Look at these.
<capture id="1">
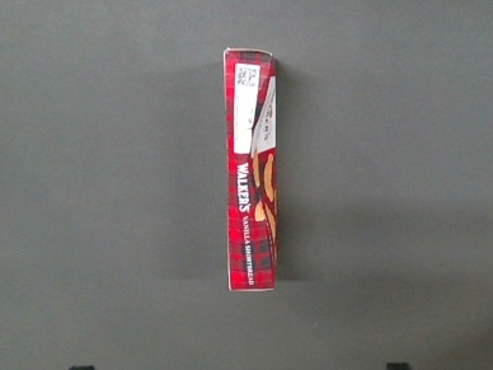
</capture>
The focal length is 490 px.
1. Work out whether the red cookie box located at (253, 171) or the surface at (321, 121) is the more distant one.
surface at (321, 121)
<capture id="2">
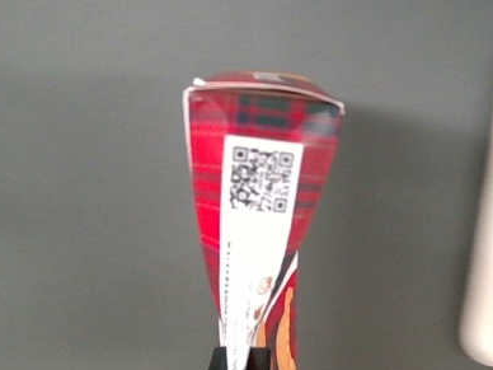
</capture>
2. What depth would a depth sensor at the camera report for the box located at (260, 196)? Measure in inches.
4.9
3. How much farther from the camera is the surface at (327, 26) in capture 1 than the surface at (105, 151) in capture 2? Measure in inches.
5.0
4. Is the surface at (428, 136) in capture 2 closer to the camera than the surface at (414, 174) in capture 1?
Yes.
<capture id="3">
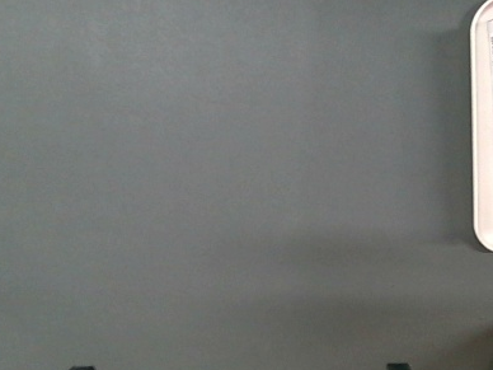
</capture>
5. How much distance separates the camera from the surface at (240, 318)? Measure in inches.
21.2
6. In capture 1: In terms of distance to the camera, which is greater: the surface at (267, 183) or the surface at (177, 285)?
surface at (177, 285)
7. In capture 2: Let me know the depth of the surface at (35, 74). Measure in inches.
14.0
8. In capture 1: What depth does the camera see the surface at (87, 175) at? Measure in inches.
21.3
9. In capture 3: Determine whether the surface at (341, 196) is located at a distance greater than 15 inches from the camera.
Yes.
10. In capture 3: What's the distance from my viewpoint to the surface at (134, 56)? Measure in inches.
19.8
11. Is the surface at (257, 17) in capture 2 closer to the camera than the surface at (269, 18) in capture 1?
Yes.
